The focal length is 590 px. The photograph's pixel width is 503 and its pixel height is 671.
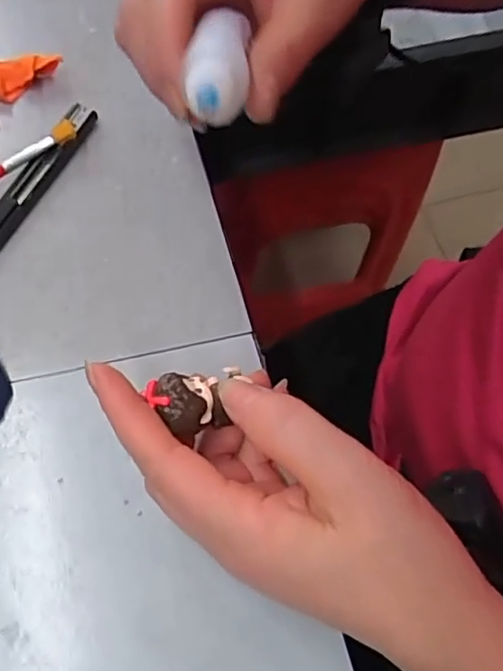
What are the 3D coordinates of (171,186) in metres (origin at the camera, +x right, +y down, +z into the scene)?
(-0.047, -0.082, 0.331)

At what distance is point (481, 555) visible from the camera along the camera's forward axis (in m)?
0.226

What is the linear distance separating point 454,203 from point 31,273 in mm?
1177

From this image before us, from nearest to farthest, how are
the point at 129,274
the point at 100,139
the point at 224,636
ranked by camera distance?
1. the point at 224,636
2. the point at 129,274
3. the point at 100,139

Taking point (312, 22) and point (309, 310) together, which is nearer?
point (312, 22)

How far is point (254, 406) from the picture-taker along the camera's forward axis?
213 millimetres

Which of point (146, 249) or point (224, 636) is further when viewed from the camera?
point (146, 249)

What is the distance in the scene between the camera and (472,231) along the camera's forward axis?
1.367 meters

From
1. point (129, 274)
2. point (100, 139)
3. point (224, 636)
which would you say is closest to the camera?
point (224, 636)

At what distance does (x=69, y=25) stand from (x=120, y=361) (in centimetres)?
23.7

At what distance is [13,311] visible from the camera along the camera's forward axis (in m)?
0.285

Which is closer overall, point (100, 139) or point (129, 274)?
point (129, 274)

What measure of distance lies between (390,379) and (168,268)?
0.623 feet

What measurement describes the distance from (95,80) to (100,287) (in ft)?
0.462

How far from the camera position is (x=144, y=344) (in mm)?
287

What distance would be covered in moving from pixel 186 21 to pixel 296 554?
0.625ft

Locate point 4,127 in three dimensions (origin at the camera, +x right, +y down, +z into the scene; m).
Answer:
(-0.150, -0.124, 0.343)

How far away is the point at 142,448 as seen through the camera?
0.198 meters

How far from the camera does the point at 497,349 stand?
312 millimetres

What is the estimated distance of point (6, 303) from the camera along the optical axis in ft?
0.937

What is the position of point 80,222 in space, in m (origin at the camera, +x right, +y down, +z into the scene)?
(-0.094, -0.060, 0.314)

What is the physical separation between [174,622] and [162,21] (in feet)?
0.762

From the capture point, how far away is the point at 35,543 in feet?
0.786
